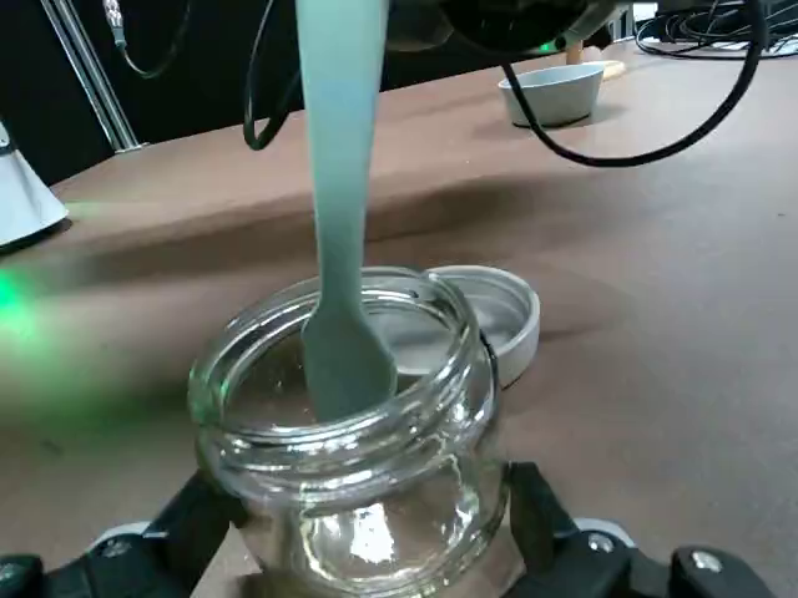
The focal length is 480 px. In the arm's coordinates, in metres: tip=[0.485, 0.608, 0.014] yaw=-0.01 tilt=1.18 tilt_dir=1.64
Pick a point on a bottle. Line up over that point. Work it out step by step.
Bottle: pixel (350, 474)
Where the gripper would land: (374, 470)
Gap right in the image ≈ 0.004 m
Gap up in the image ≈ -0.032 m
Image right, in the arm's axes = (cos(yaw), sin(yaw)) = (cos(-0.01), sin(-0.01)) = (1.000, -0.010)
Image up, in the arm's axes = (-sin(yaw), cos(yaw)) = (0.010, 1.000)
Move = gap right · image right + gap up · image up = 0.004 · (1.000, -0.010) + (-0.032) · (0.010, 1.000) = (0.004, -0.032) m
Target = tip + move = (0.485, 0.608) + (0.004, -0.032) = (0.489, 0.576) m
Distance to move = √(0.004² + (-0.032)²) = 0.032 m
Lined up already (within 0.02 m)? 0.032 ≥ 0.02, so no
